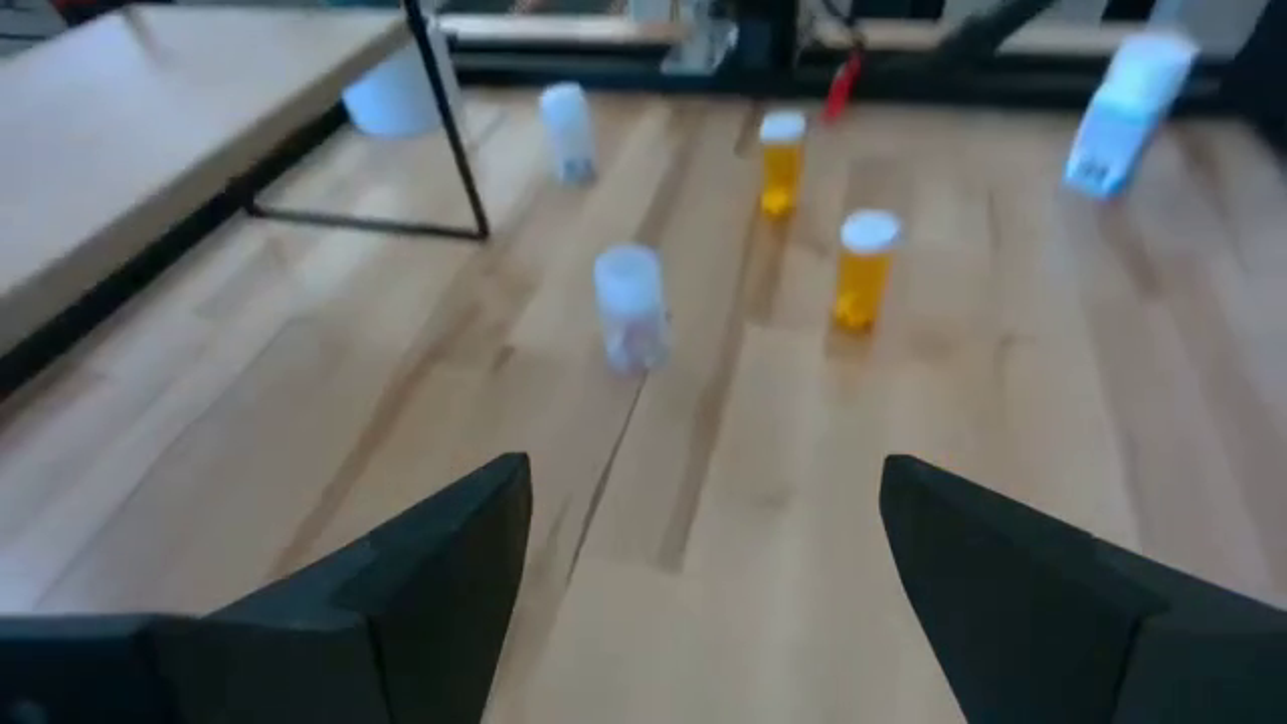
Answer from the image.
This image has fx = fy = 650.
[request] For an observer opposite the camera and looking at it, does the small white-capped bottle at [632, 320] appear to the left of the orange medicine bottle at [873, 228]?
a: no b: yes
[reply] a
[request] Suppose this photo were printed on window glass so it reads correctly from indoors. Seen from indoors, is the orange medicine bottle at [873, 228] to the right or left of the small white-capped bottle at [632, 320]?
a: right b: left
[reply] a
